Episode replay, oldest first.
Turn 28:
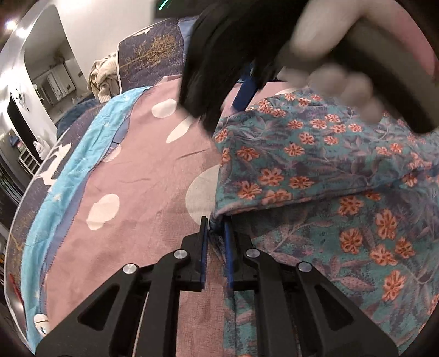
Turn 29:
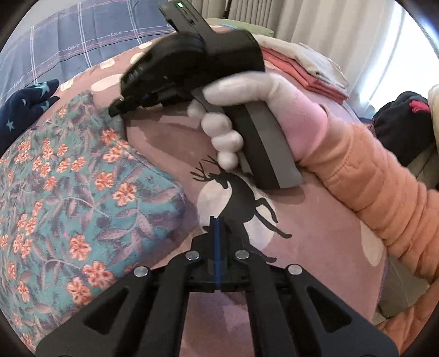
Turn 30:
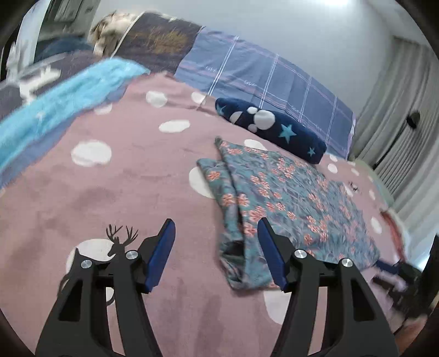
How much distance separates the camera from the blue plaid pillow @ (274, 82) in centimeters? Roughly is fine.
93

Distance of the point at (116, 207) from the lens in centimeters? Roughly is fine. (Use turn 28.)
21

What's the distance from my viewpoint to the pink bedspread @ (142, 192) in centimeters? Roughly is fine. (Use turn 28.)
20

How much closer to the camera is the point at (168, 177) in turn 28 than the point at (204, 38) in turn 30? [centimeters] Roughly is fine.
62

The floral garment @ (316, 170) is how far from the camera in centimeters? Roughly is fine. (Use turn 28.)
12

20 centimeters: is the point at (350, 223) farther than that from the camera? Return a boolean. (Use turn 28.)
false

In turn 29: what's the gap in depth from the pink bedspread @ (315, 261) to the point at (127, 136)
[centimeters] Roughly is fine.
5

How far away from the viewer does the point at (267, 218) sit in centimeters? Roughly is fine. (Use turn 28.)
11

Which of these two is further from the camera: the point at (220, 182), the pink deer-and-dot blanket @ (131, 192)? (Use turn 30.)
point at (220, 182)

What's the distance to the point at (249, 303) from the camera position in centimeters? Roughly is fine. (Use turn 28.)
7

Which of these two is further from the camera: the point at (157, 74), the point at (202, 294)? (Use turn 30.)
point at (157, 74)

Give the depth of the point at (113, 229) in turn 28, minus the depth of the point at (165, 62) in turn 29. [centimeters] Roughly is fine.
9

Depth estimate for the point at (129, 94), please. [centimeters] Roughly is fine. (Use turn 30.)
38

